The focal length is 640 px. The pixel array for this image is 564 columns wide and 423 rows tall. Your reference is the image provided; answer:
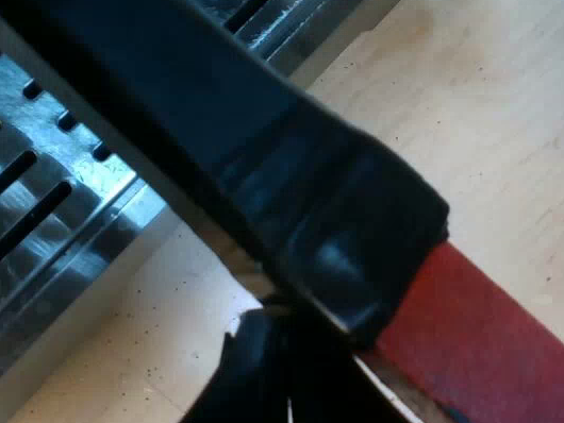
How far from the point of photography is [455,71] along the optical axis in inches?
12.91

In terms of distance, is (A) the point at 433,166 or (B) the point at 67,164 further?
(A) the point at 433,166

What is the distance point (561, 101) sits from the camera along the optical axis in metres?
0.339

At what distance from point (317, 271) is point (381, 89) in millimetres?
226

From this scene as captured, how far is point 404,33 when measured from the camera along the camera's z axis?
325 mm

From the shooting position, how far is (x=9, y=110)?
219 mm

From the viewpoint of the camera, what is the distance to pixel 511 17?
342mm

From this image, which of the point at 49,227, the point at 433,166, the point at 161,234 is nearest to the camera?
the point at 49,227

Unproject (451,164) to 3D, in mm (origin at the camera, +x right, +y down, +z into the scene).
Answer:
(83, -23, 317)

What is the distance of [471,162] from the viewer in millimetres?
320

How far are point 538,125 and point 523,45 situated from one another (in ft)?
0.144

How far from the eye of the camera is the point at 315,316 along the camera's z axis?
107 mm

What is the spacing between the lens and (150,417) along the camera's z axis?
10.29 inches

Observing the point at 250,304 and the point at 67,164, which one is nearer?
the point at 67,164

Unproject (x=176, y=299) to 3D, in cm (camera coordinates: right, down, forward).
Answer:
(-4.5, 3.7, 27.3)

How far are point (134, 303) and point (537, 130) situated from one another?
21.7 cm

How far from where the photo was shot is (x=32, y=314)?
0.690 feet

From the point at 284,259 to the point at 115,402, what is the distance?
181 millimetres

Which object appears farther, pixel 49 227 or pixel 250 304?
pixel 250 304

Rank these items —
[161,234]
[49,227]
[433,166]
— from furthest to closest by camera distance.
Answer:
[433,166]
[161,234]
[49,227]

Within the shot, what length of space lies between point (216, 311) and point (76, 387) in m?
0.063

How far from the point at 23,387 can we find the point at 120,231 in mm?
68

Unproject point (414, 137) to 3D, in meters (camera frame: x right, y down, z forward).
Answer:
(0.064, -0.036, 0.315)
